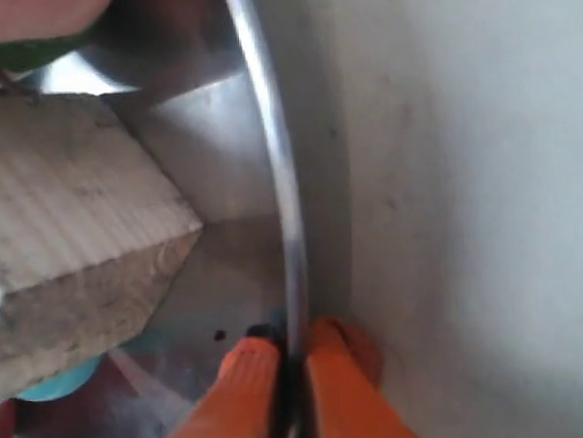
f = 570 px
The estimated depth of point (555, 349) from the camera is 10.7 cm.
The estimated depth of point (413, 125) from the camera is 11.7 cm.
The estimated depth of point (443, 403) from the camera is 12.2 cm.
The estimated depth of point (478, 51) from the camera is 10.7 cm.
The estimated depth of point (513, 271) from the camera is 10.9 cm.
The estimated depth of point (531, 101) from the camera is 10.3 cm.
